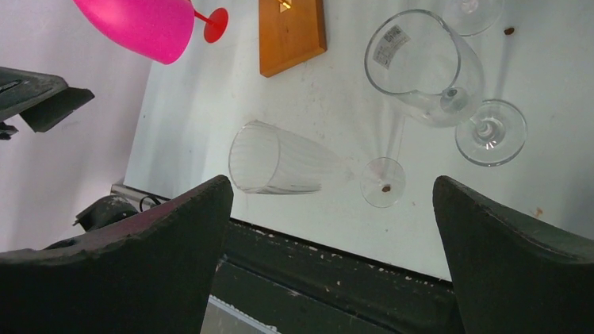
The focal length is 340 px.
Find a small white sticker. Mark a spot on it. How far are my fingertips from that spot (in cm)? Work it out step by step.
Where the fingertips would meet: pixel (331, 185), depth ~ 14.9 cm
Small white sticker: pixel (393, 40), depth ~ 19.7 cm
Forward = object depth - fingertip depth = 19.7 - 14.9 = 4.8 cm
Right of the fingertips ~ 3.6 cm
Down from the fingertips ~ -7.8 cm
Total distance = sqrt(forward**2 + right**2 + down**2) = sqrt(4.8**2 + 3.6**2 + (-7.8)**2) = 9.8 cm
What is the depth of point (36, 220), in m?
0.70
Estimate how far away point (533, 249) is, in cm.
7.4
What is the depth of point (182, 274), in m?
0.10
